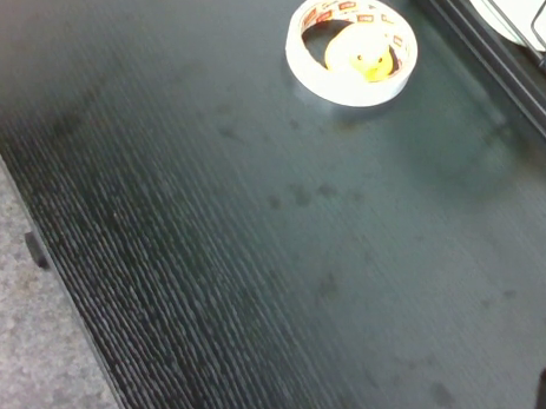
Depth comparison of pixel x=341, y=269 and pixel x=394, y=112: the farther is pixel x=394, y=112.
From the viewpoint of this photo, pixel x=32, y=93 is 46 cm away.
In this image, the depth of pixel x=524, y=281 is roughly 45 cm.
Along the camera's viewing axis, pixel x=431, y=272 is 44 cm out.
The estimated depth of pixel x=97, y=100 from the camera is 47 cm.
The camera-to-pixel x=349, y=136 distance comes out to 49 cm.
